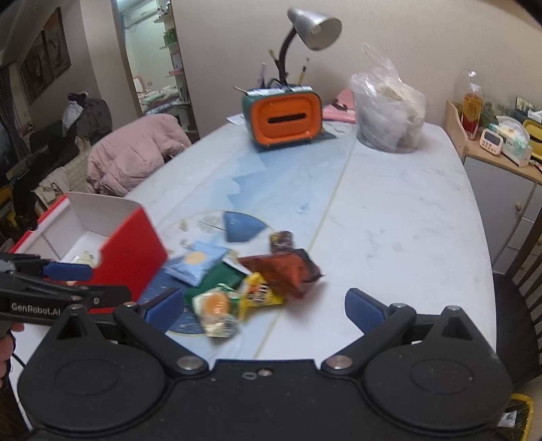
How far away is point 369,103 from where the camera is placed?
0.544 m

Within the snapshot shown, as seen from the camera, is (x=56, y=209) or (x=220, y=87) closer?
(x=56, y=209)

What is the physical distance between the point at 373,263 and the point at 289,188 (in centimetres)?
23.7

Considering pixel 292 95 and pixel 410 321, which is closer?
pixel 410 321

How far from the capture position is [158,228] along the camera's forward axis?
0.460 m

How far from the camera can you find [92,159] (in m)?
0.958

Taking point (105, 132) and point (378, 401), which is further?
point (105, 132)

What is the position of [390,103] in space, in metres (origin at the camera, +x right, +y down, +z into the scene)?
(0.305, -0.312, 0.509)

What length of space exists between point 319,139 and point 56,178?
1.748 meters

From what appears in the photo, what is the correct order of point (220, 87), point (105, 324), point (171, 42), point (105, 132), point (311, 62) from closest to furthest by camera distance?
point (105, 324), point (311, 62), point (220, 87), point (105, 132), point (171, 42)

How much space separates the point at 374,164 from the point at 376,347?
0.565 meters

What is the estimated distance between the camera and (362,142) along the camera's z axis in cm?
63.0

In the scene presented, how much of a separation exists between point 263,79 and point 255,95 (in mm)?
70

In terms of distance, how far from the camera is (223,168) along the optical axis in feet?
1.979

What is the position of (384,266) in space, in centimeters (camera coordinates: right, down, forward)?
(17.2, 5.1, 33.5)

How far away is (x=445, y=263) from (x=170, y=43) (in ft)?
11.118

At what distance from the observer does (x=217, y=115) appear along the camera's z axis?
1251 millimetres

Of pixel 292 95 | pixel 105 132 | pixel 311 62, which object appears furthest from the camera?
pixel 105 132

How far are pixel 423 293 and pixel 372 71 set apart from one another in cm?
60.4

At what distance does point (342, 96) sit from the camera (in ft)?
2.829

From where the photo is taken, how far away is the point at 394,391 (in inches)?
1.67

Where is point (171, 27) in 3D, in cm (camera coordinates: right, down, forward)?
(-112.8, -242.3, 212.4)

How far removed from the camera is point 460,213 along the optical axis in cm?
38.7
